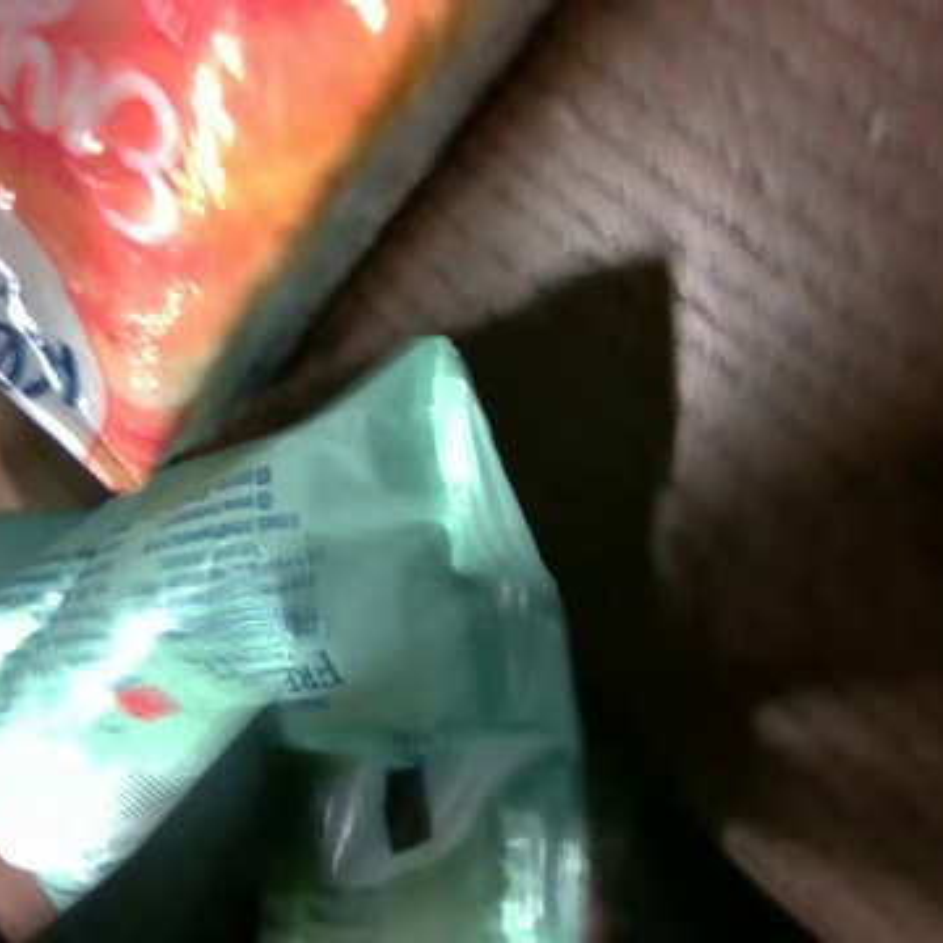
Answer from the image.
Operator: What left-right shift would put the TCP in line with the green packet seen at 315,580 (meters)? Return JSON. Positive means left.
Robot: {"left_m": 0.010}
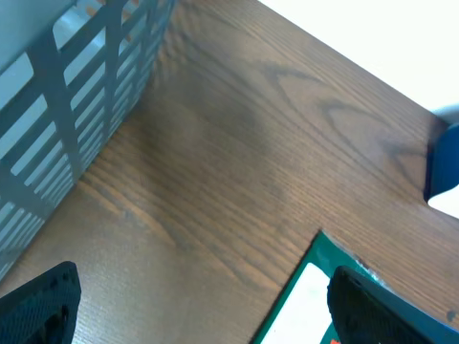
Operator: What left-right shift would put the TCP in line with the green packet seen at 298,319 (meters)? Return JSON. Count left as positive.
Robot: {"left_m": -0.102}
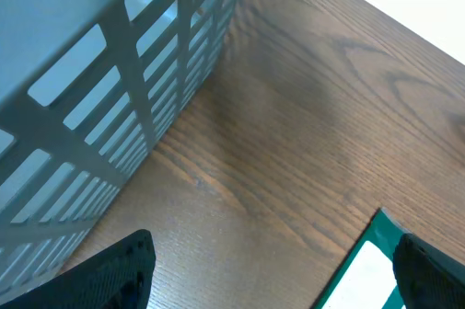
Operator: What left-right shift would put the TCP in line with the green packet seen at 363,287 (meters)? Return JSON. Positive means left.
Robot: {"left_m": -0.099}
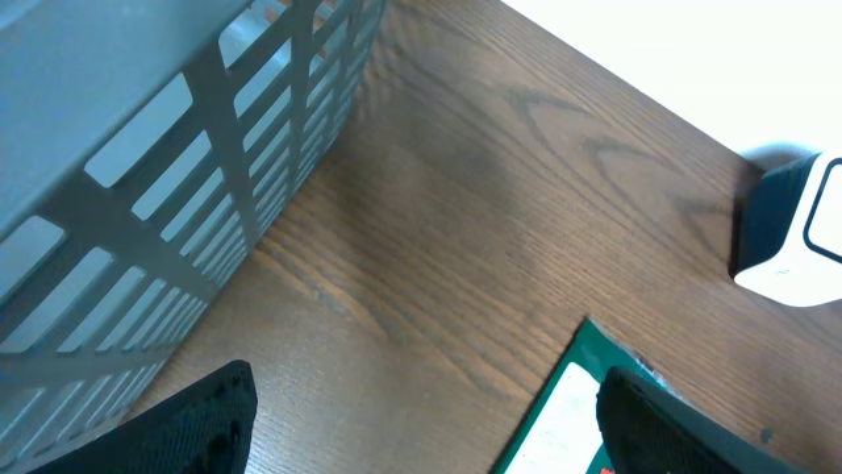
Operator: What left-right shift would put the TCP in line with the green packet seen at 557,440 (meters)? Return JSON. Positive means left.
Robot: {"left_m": -0.101}
